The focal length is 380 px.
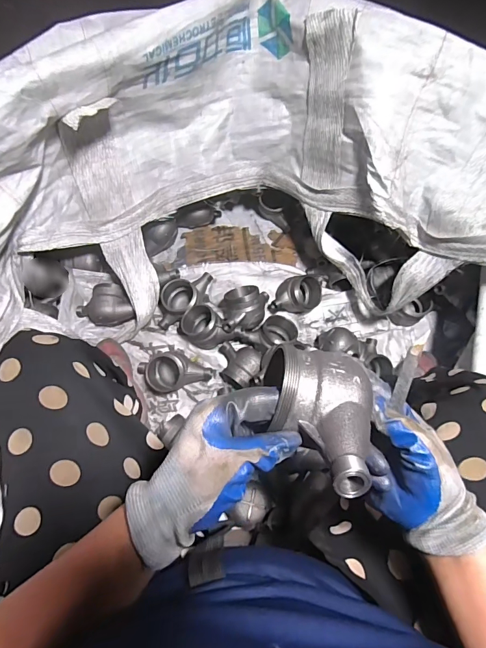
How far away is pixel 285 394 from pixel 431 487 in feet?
0.47

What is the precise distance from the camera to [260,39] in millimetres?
737

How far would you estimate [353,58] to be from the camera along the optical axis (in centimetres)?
64.7

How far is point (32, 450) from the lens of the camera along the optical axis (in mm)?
373

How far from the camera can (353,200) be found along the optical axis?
0.76m

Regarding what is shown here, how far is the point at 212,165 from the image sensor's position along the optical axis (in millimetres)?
850

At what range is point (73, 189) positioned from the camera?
0.78 m

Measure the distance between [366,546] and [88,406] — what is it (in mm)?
333

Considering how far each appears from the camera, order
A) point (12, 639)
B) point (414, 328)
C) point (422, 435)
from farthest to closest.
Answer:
point (414, 328)
point (422, 435)
point (12, 639)

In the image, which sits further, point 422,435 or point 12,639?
point 422,435

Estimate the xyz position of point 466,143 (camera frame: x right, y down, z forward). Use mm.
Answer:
(400, -323, 679)

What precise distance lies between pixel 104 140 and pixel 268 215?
1.401ft

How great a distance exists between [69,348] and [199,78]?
1.979 ft

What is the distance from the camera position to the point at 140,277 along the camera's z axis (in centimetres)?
83.1

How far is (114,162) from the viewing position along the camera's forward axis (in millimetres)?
777

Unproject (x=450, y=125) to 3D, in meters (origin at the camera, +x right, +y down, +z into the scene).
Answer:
(0.363, -0.347, 0.663)

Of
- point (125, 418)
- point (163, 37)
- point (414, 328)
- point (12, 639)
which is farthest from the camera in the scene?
point (414, 328)

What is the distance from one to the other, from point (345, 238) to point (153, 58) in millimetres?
545

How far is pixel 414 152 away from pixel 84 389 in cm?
68.2

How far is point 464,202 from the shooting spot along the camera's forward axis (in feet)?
2.23

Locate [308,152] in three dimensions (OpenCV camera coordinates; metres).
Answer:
(0.137, -0.360, 0.799)

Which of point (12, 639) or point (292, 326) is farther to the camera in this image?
point (292, 326)

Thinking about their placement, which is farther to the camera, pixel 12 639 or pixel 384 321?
pixel 384 321
